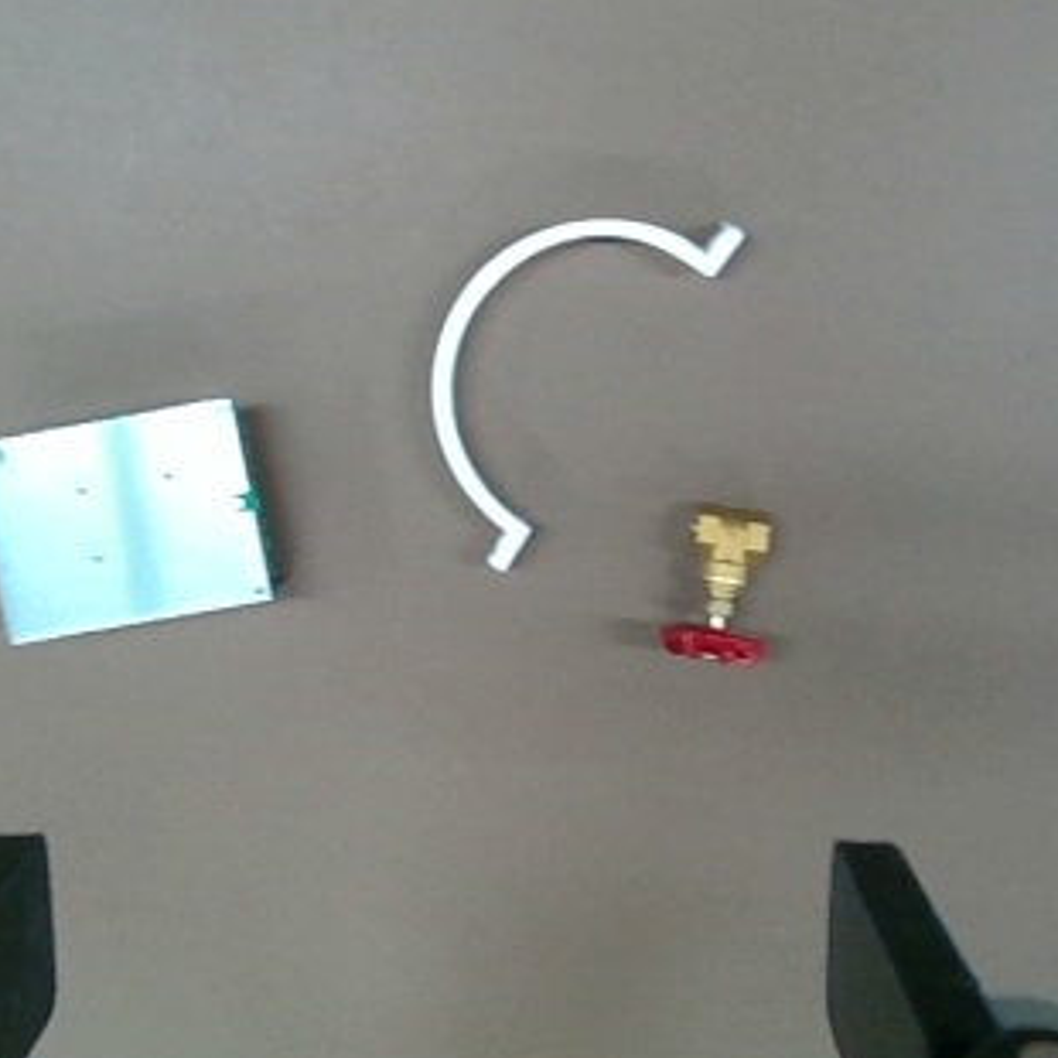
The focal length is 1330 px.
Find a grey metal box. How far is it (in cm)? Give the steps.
Position in the image: (124, 520)
Endpoints: (101, 422), (138, 623)
Size in pixels = sqrt((138 - 101)^2 + (623 - 422)^2) = 204 px
Real size: about 9.8 cm
Depth = focal length * real size / size in pixels = 1330 * 9.8 / 204 = 63.9 cm
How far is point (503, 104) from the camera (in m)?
0.637
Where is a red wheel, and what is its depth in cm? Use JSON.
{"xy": [715, 646], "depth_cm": 62.5}
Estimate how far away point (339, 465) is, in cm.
66.0
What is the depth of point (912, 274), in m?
0.643
